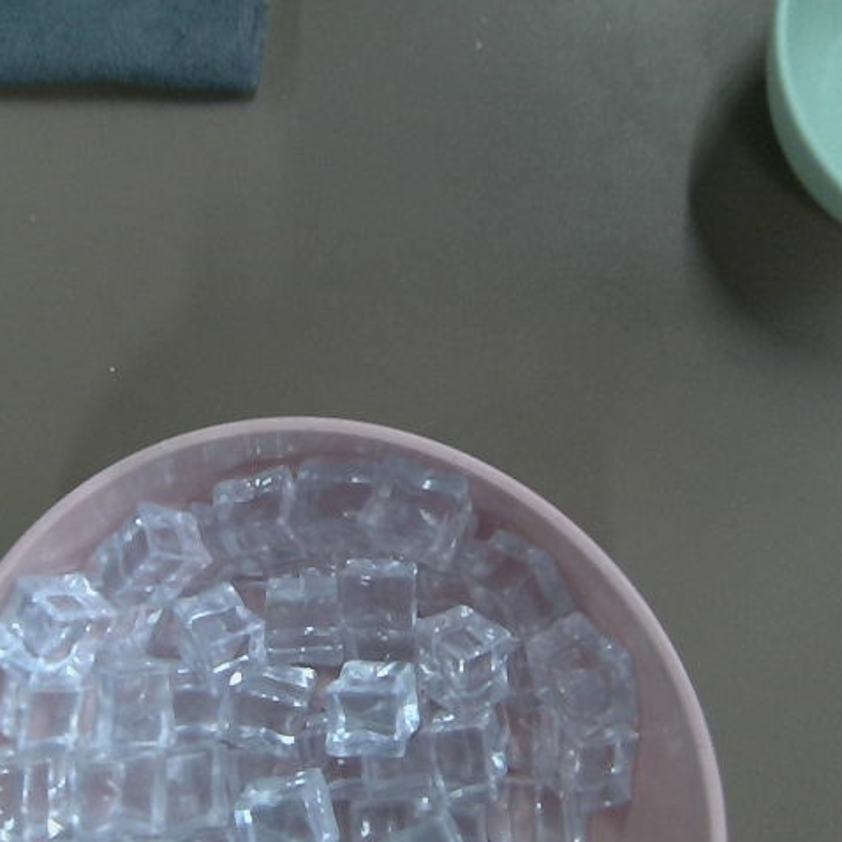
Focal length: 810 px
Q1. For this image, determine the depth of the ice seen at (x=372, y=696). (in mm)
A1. Roughly 238 millimeters.

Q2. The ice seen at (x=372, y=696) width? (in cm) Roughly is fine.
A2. About 3 centimeters.

